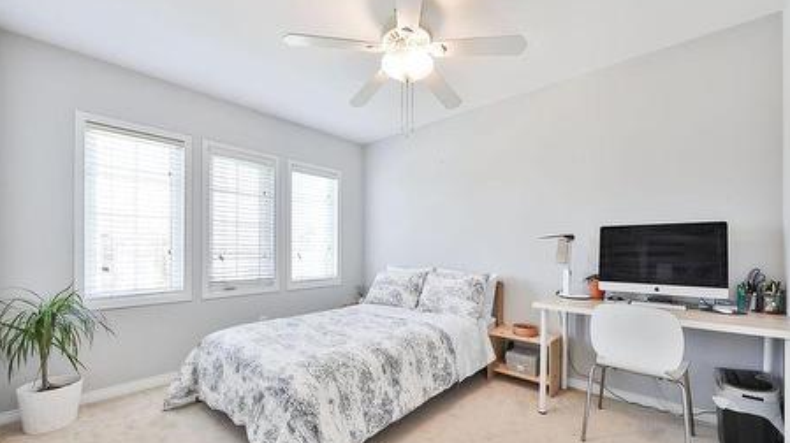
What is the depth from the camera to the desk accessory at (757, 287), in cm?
205.3
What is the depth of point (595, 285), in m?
2.537
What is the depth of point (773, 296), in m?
1.963
